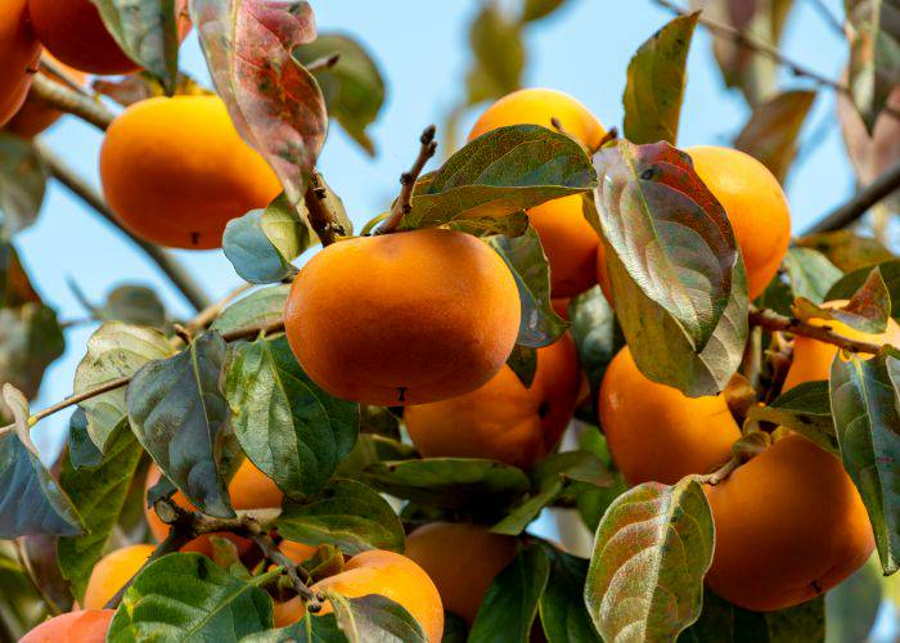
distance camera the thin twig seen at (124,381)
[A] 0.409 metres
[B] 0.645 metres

B

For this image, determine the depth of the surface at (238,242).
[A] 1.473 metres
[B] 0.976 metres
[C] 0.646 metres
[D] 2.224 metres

C

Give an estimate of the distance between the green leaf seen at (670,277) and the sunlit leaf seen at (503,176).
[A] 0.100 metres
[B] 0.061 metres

B

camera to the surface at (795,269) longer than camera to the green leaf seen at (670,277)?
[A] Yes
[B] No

A

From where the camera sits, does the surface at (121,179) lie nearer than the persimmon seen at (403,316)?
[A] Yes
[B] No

B

